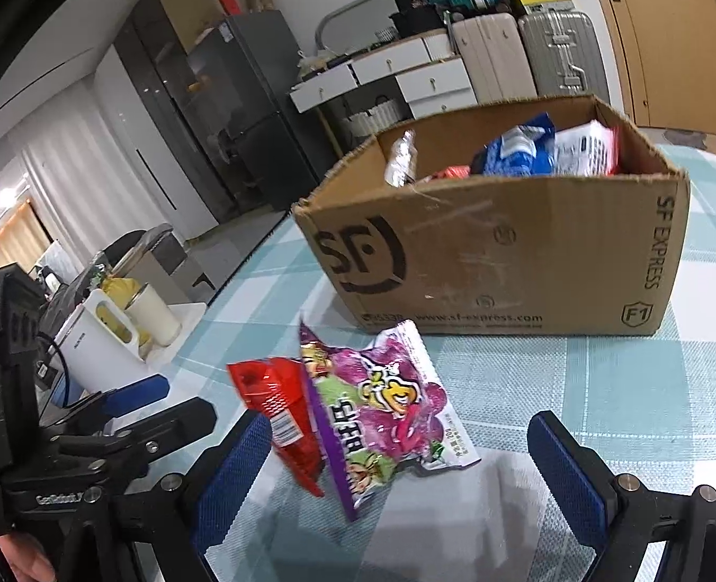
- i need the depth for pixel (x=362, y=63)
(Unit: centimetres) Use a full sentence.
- The z-distance from the camera to pixel (x=362, y=63) is 138.1 cm.
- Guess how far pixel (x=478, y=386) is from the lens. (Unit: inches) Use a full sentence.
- In camera coordinates, pixel (x=478, y=386) has a depth of 6.4 in.
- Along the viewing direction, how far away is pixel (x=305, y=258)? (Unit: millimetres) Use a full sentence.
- The distance between the lens and pixel (x=305, y=258) is 387 mm.
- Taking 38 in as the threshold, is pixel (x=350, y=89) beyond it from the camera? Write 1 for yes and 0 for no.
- 1
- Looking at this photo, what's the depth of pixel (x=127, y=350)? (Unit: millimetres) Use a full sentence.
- Looking through the camera, pixel (x=127, y=350) is about 601 mm away.
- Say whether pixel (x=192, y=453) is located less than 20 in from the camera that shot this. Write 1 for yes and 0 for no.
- 1
